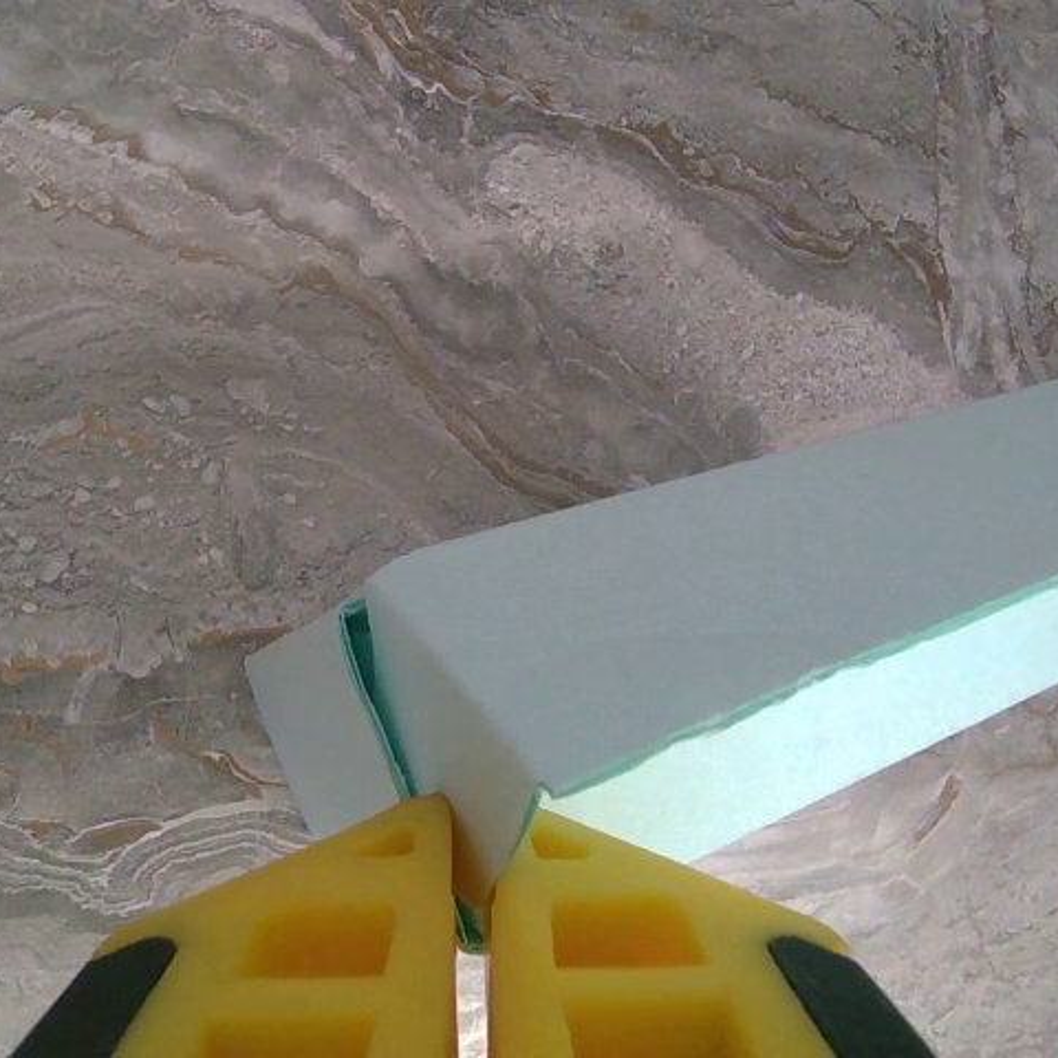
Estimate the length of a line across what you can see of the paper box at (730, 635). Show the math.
Actual span ≈ 4.0 cm
Edges: (689, 480), (778, 816)
Span in the image = √((778 − 689)² + (816 − 480)²) = 348 px
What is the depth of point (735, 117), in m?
0.269
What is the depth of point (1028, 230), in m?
0.308
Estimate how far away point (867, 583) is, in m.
0.091
